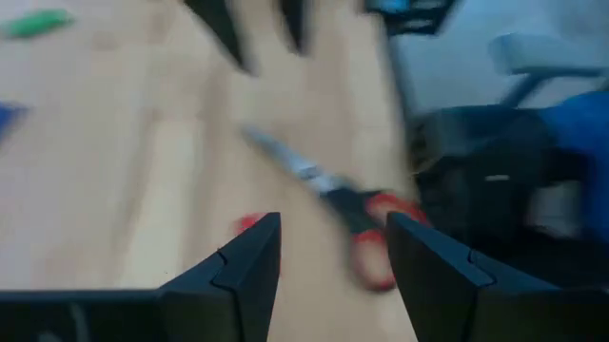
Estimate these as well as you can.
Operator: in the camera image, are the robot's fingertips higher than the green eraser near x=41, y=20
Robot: No.
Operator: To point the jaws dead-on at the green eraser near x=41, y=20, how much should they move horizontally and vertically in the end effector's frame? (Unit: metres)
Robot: 0.267 m to the left; 0.094 m up.
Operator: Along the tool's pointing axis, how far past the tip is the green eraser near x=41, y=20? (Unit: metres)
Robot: Around 0.229 m.
